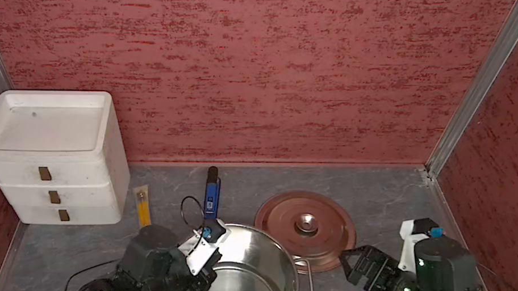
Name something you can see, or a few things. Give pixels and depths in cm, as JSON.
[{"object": "stainless steel pot lid", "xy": [316, 227], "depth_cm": 106.9}, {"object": "blue black stapler", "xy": [213, 182], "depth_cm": 113.6}, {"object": "white three-drawer box", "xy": [55, 156], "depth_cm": 91.4}]
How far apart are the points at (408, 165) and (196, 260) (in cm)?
88.3
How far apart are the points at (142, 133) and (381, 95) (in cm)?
66.3
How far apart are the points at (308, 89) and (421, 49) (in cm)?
27.4
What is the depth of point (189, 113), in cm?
113.1
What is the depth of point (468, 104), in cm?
107.2
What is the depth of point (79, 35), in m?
0.95
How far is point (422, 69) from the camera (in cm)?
102.6
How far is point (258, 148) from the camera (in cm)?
123.0
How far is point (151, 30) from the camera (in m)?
0.94
